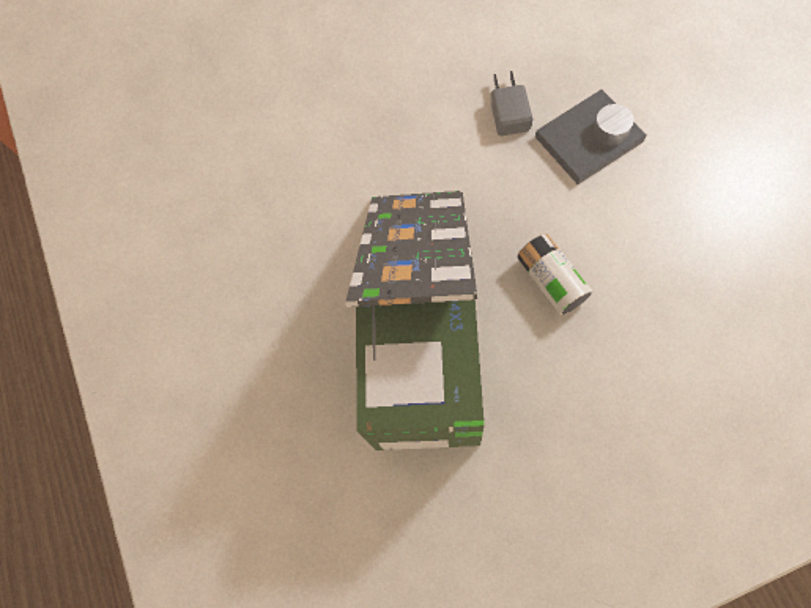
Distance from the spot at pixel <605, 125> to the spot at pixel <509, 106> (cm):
7.0
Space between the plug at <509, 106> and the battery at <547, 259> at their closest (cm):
9.2
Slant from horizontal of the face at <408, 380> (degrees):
0
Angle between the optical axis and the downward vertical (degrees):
20
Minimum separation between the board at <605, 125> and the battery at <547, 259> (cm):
5.3
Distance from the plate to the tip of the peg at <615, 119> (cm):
1.4
